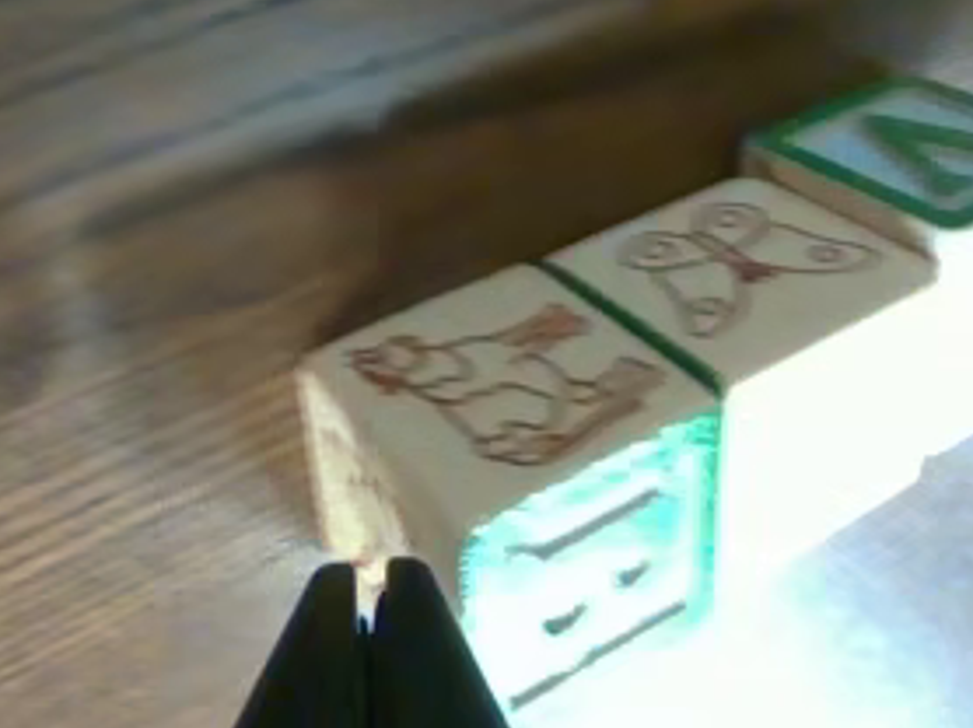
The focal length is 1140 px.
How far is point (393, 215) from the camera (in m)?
0.115
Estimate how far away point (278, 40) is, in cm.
10.1
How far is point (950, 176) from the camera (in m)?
0.122
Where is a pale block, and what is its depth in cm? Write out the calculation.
Location: (512, 432)
Edge pixels: (436, 298), (608, 650)
Span in the image = sqrt((608 - 436)**2 + (650 - 298)**2) = 392 px
True span ~ 3.8 cm
Depth = focal length * true span / span in the image = 1140 * 3.8 / 392 = 11.1 cm
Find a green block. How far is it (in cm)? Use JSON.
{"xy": [911, 141], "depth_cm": 12.9}
